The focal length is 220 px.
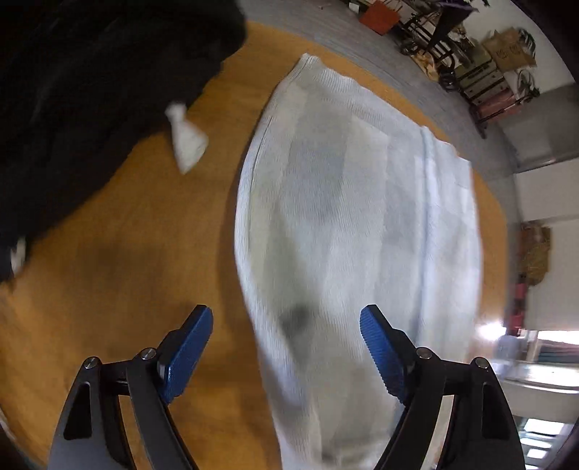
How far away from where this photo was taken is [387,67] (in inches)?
42.71

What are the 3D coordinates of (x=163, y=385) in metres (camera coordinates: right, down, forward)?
(-0.043, 0.049, 0.058)

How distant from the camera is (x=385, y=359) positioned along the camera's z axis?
8.3 centimetres

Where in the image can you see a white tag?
(186, 141)

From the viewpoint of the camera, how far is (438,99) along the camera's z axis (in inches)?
50.67

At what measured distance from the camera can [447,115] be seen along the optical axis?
1296mm

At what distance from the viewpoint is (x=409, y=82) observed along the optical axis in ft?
3.768

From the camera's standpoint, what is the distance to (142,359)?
0.064 metres

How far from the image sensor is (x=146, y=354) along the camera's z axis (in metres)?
0.068

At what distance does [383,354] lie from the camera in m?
0.085
